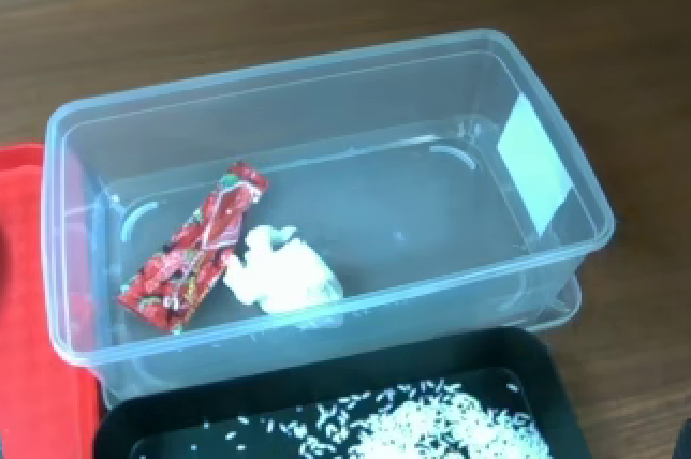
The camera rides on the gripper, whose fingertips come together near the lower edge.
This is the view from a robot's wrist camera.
From fingertips to the red wrapper at column 162, row 294, what's the distance?
[A] 62.7 cm
[B] 38.1 cm
B
